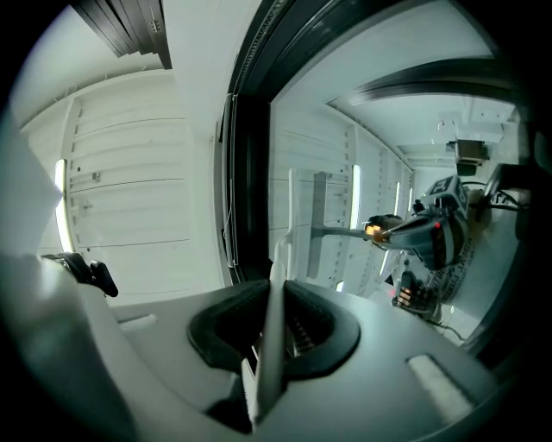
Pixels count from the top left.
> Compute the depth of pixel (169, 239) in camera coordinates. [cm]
Its depth is about 123.1 centimeters.
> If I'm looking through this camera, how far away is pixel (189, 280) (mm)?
Pixel (189, 280) sits about 1394 millimeters away.
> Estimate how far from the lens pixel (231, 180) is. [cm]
Roughly 49.1 centimeters from the viewpoint.
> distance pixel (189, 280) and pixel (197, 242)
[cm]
Around 61.4 centimeters, point to point.
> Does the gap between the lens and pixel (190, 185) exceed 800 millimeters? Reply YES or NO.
YES
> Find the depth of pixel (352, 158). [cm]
About 222.9 centimeters from the camera.
